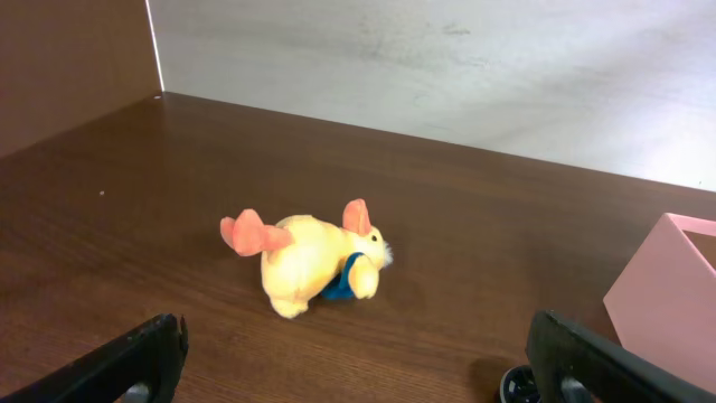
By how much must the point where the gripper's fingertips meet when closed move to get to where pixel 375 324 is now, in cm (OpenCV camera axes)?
(1.3, 6.5, 20.0)

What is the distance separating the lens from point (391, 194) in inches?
18.25

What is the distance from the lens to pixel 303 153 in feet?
1.756

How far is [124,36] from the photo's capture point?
2.003 ft

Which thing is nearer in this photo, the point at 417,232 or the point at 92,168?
the point at 417,232

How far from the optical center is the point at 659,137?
1.738 ft

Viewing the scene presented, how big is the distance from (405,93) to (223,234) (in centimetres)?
42.8

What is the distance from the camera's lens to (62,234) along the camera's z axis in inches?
13.82

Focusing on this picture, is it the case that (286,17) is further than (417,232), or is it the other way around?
(286,17)

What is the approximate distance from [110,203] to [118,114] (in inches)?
10.99

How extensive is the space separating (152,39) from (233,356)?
0.644m

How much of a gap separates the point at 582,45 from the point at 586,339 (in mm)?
556

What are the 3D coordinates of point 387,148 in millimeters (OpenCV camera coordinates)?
(43, -85, 574)

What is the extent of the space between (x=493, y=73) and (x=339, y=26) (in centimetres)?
24.9

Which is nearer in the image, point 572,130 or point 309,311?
point 309,311

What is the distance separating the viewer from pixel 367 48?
57.5 centimetres

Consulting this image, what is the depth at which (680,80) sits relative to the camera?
489mm

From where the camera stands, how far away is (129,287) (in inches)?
11.99

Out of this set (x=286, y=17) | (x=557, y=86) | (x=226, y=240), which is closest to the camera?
(x=226, y=240)

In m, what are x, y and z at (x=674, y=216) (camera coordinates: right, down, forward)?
(0.246, 0.011, 0.282)

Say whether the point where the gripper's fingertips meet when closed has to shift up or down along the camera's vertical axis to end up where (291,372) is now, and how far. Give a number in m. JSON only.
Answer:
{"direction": "down", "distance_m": 0.086}

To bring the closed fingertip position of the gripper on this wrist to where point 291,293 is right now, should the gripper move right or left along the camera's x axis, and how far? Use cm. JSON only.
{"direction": "left", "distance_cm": 5.2}

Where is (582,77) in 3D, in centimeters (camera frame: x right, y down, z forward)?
(31.9, -18.0, 51.8)

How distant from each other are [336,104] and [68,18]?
1.342 feet

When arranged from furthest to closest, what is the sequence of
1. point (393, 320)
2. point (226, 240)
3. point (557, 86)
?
point (557, 86) > point (393, 320) > point (226, 240)

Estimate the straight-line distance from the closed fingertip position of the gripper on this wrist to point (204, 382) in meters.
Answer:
0.201

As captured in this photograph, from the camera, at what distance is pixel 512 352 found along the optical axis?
0.284 m
